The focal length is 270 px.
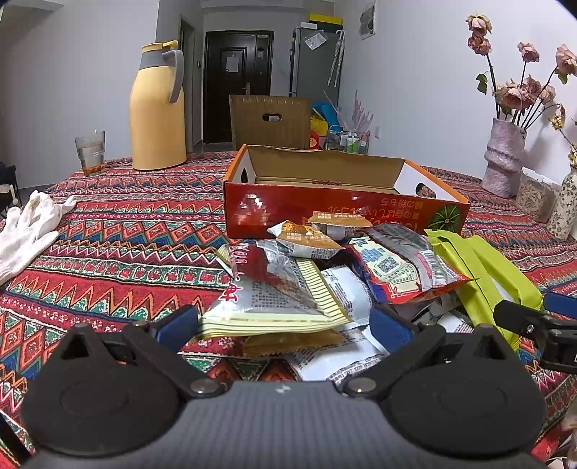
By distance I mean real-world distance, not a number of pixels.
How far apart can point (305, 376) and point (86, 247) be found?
0.305 metres

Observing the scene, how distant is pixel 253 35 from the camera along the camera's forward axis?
11.924 feet

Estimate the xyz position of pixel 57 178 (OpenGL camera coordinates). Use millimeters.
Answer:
(-2835, 782, -2393)

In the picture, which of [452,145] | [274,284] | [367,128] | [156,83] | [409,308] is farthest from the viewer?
[367,128]

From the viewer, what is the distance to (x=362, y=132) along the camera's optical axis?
2.136 metres

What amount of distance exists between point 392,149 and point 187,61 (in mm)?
3271

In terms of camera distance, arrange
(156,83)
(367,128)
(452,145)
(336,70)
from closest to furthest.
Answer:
(156,83) < (452,145) < (367,128) < (336,70)

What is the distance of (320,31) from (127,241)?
3.191 metres

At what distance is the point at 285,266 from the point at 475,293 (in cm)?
17.0

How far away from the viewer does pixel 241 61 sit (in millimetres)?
3878

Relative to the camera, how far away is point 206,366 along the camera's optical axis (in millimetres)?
166

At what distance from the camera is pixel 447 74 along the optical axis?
0.962 m

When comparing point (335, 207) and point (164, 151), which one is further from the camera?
point (164, 151)

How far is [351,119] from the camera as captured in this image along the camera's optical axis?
2387 mm

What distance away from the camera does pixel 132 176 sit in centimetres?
52.2

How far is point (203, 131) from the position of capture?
4418 millimetres

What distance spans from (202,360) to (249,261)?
0.082m

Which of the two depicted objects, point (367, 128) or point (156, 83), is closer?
point (156, 83)

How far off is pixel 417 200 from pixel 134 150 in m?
0.595

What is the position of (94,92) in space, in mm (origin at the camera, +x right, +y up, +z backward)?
(-2035, 1588, -2010)

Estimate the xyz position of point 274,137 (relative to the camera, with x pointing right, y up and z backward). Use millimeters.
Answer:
(-48, 479, -1189)

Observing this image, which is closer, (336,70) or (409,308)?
(409,308)

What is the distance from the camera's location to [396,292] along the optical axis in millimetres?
174
